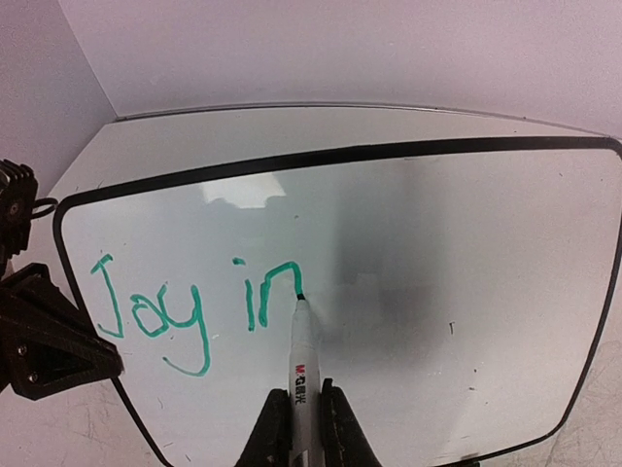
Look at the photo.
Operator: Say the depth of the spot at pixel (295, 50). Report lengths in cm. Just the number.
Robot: 47.6
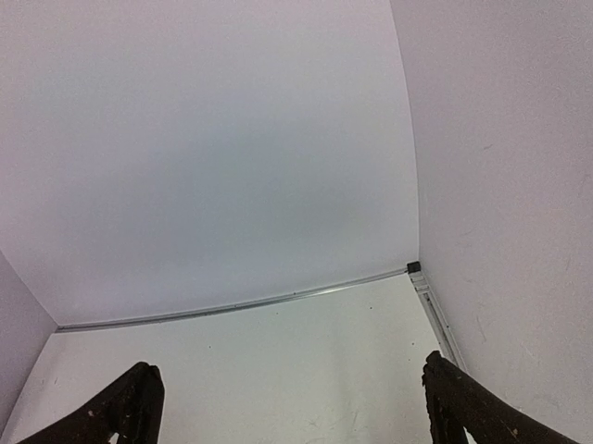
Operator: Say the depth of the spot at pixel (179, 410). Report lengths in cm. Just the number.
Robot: 52.8
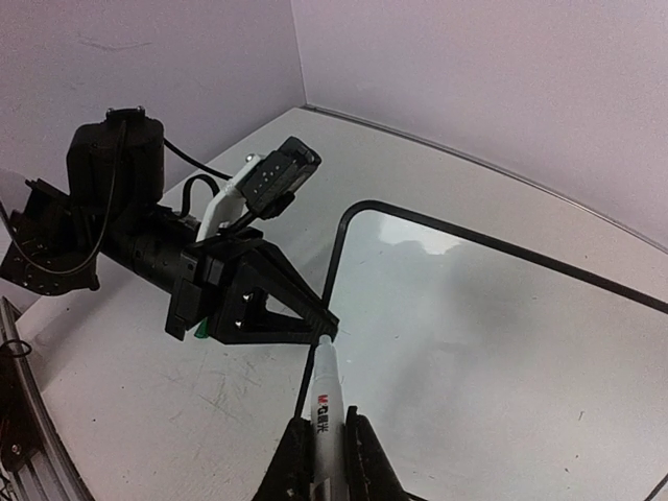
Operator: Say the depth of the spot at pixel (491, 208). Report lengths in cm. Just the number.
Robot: 48.2
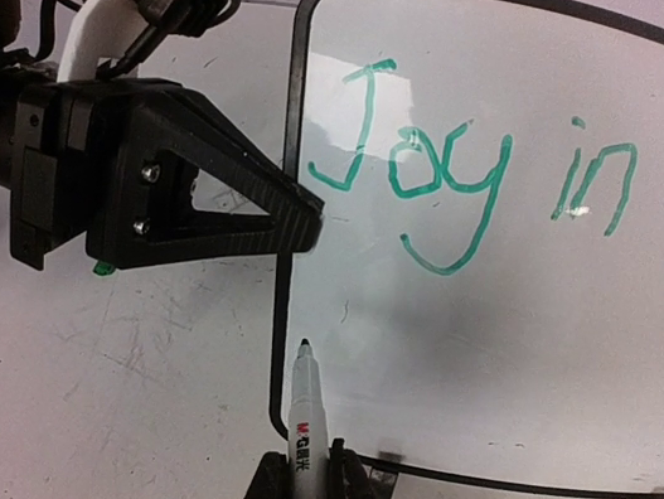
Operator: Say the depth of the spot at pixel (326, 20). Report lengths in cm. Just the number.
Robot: 13.6
